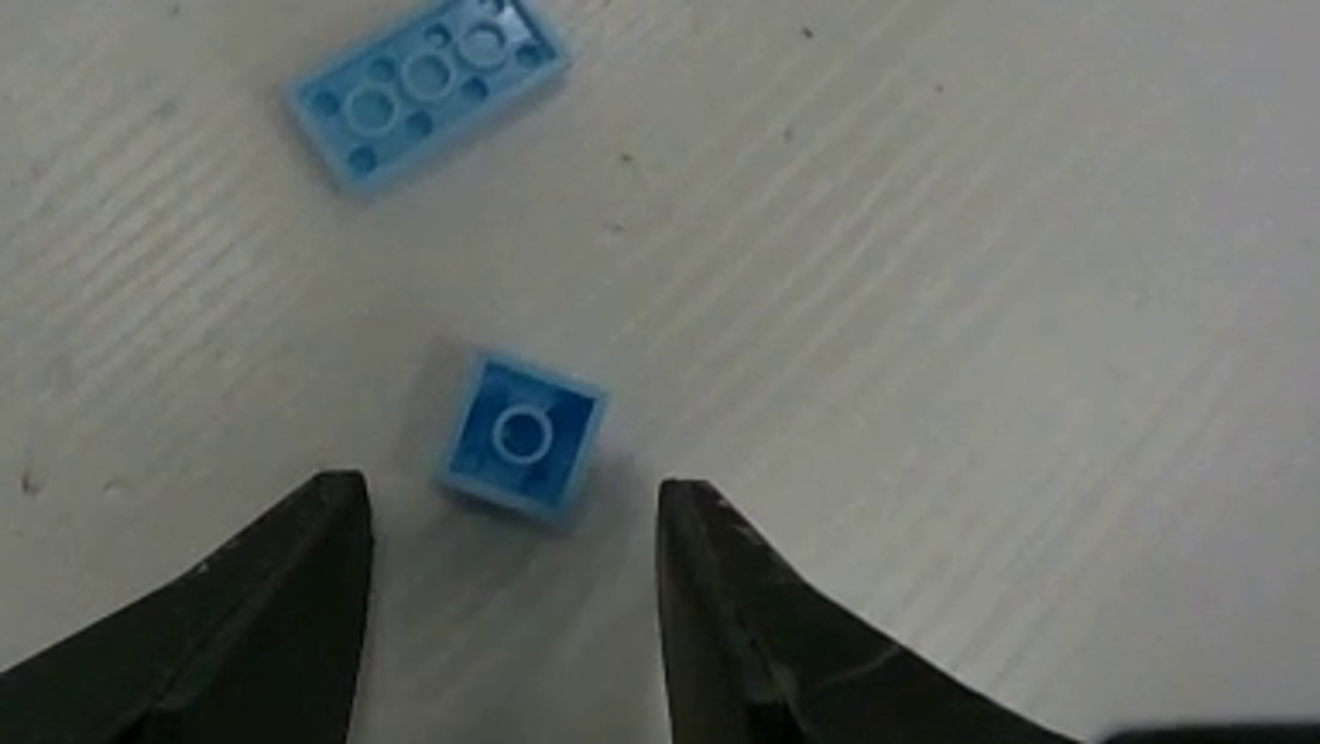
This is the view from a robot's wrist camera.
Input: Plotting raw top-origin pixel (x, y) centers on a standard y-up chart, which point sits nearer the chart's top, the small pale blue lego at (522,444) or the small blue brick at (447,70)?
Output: The small pale blue lego.
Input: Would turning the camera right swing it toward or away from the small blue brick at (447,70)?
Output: Away from.
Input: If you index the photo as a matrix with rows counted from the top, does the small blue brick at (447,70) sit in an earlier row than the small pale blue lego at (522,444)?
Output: Yes.
